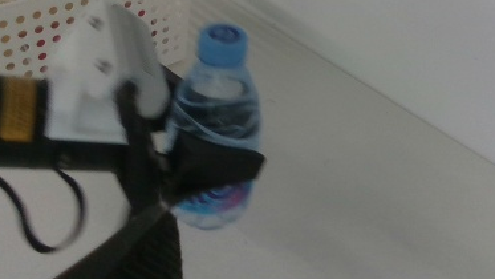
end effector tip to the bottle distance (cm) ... 26.8
